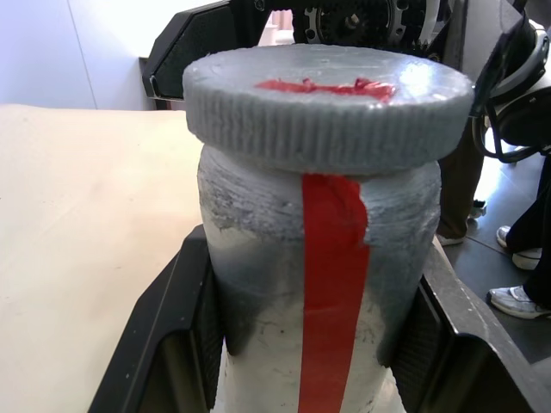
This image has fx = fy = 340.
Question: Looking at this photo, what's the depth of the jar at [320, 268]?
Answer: 5.6 cm

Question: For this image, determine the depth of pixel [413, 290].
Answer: 6.4 cm

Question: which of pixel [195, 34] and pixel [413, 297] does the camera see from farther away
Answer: Pixel [195, 34]

